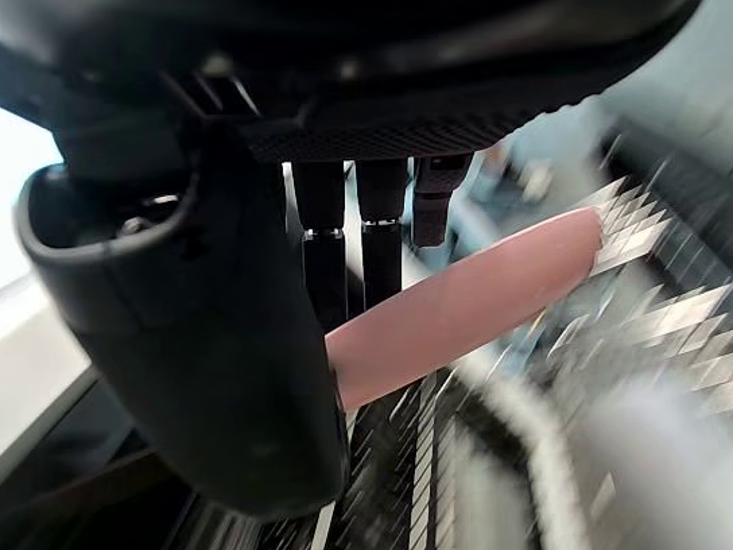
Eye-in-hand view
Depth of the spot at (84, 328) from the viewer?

54 mm

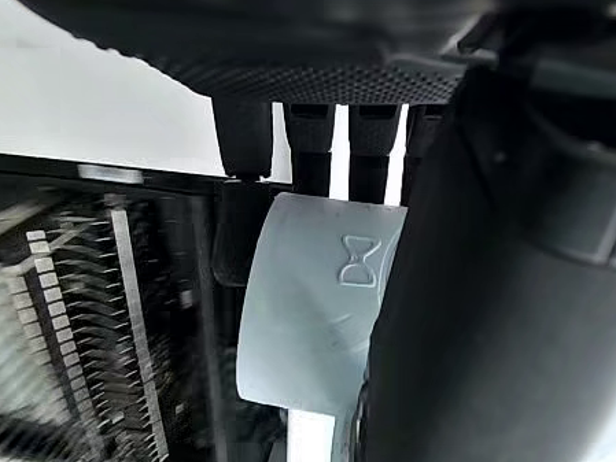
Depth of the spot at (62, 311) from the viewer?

555 mm

